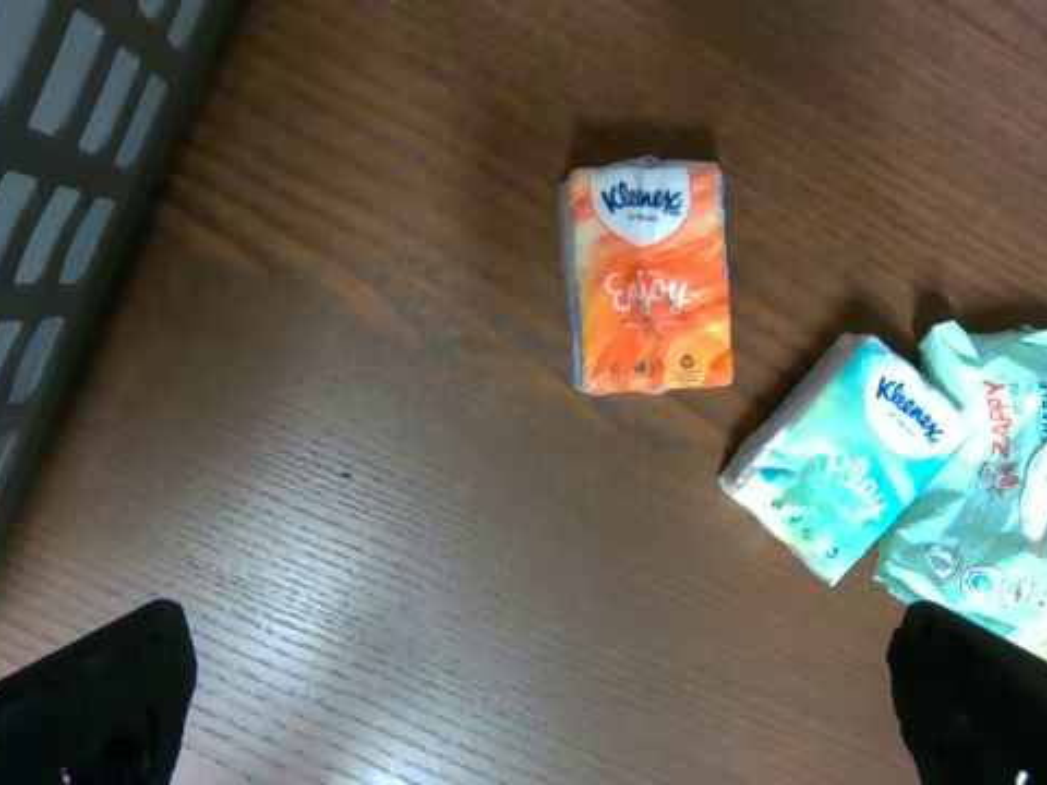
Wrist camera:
<question>Moving the mint wipes pouch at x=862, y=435 horizontally to reach the orange tissue pack: right or left?</question>
<answer>Left</answer>
<question>On the screen, to get to the orange tissue pack, which vertical direction does the mint wipes pouch need to take?</question>
<answer>Up</answer>
<question>If the gripper fingers can only open to 20 millimeters, is the orange tissue pack too wide to fit between them? Return a boolean.</question>
<answer>True</answer>
<question>Is the mint wipes pouch thinner than 100 millimeters across? Return a boolean.</question>
<answer>True</answer>
